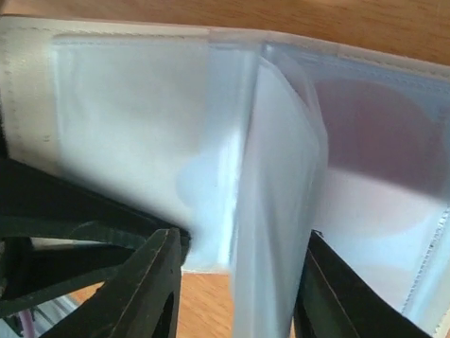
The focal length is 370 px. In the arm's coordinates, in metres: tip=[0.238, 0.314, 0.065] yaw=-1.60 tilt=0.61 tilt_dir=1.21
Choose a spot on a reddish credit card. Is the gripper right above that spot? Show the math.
Reddish credit card: pixel (377, 140)
Where the gripper would land: (254, 231)
Offset right in the picture ≈ 0.022 m
Offset up in the picture ≈ 0.019 m
Picture right, in the arm's axes = (cos(yaw), sin(yaw)) = (cos(-1.60), sin(-1.60)) = (-0.029, -1.000)
Picture up, in the arm's axes = (-sin(yaw), cos(yaw)) = (1.000, -0.029)
Move = offset right × picture right + offset up × picture up = 0.022 × (-0.029, -1.000) + 0.019 × (1.000, -0.029) = (0.018, -0.023) m
New position = tip + move = (0.238, 0.314) + (0.018, -0.023) = (0.256, 0.291) m
Length of the move = √(0.018² + (-0.023)²) = 0.029 m
Lined up (within 0.02 m)? 0.029 ≥ 0.02, so no
